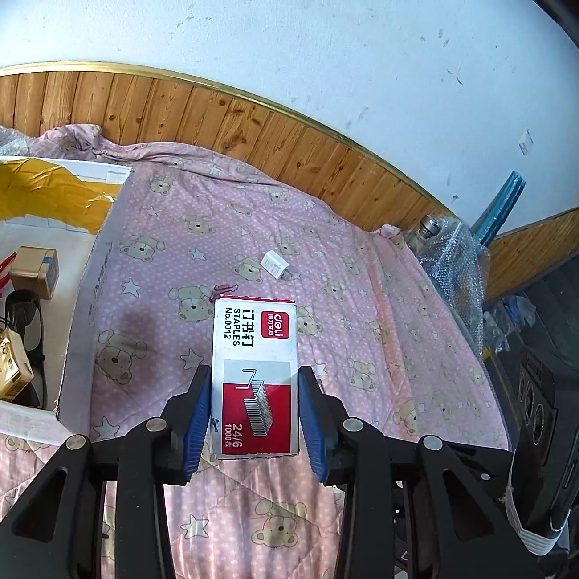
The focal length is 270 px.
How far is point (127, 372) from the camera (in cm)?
26.3
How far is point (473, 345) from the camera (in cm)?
67.7
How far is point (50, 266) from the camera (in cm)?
25.4
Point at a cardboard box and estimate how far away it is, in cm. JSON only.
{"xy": [254, 352], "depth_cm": 11.5}
